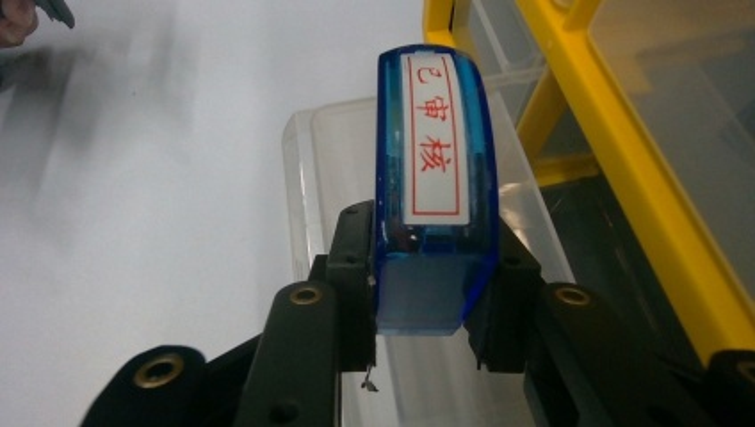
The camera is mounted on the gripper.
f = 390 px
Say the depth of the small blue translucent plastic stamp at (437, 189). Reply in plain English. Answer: The small blue translucent plastic stamp at (437, 189) lies at roughly 71 mm from the camera.
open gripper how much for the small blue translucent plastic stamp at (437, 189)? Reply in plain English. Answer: The true width of the small blue translucent plastic stamp at (437, 189) is 22 mm.
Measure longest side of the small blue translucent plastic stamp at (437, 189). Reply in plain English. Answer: Along its longest axis, the small blue translucent plastic stamp at (437, 189) measures 66 mm.
